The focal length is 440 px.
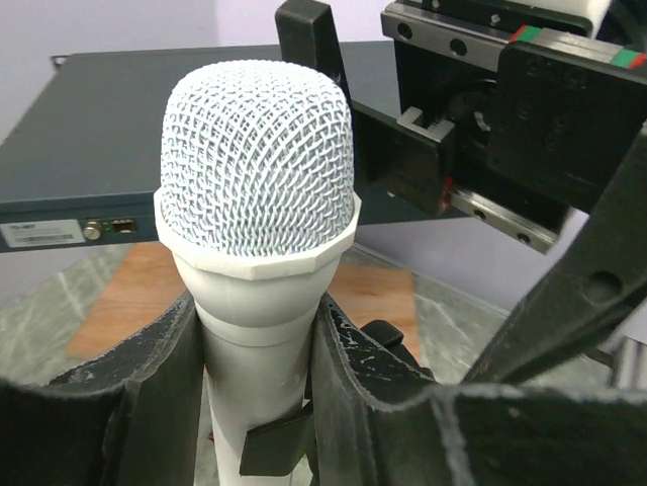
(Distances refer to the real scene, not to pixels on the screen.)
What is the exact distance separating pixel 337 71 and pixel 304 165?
0.288ft

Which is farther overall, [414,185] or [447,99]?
[414,185]

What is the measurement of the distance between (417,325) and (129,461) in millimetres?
556

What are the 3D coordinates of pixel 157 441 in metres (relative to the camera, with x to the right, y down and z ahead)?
(-0.029, 0.035, 0.074)

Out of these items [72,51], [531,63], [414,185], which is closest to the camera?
[531,63]

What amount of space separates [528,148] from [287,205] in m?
0.089

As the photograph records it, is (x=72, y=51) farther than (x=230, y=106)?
Yes

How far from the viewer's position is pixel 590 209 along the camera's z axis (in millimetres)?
141

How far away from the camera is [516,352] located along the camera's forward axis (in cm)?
13.5

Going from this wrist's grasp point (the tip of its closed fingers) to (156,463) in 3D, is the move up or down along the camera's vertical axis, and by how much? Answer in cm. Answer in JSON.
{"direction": "down", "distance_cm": 2.1}

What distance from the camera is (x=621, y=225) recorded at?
0.112 meters

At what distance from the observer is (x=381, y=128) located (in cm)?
18.5

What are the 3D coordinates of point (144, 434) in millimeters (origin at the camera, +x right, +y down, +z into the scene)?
(-29, 31, 67)

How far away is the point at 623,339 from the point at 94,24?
80.7cm

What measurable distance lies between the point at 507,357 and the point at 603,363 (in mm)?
554

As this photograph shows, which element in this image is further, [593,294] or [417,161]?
[417,161]

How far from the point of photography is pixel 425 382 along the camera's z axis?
0.075 meters

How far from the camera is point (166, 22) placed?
622 mm

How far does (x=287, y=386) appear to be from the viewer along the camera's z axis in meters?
0.130

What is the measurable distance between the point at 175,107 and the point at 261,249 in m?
0.034

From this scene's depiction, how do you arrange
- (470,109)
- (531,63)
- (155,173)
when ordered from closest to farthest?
(531,63)
(470,109)
(155,173)

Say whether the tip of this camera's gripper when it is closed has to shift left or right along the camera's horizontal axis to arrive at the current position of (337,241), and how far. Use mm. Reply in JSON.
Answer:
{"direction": "right", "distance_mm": 24}

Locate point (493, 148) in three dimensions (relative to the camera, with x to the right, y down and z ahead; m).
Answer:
(0.055, -0.031, 0.149)

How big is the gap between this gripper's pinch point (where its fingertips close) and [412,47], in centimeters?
10.2

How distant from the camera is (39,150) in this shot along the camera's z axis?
296 mm

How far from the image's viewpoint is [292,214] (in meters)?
0.091

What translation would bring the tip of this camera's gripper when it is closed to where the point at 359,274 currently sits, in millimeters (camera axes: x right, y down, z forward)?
(72, 29, 512)
